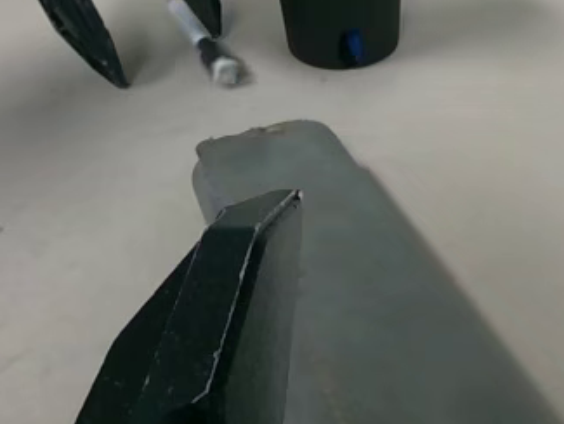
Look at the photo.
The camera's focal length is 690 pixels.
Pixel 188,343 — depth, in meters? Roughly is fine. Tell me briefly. Seen from the camera, pixel 188,343 lies at a depth of 0.07 m.
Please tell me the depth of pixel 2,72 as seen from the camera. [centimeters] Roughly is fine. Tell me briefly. Measured from the camera, pixel 2,72 is 35 cm away.
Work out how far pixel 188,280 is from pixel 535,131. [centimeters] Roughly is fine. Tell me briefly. The segment joining pixel 188,280 and pixel 535,131 has a length of 23 cm.
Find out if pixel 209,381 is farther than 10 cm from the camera Nope
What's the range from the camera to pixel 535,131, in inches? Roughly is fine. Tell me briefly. The distance between the lens and pixel 535,131 is 11 in.
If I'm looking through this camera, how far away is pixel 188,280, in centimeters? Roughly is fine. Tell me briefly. The camera is separated from pixel 188,280 by 8 cm.
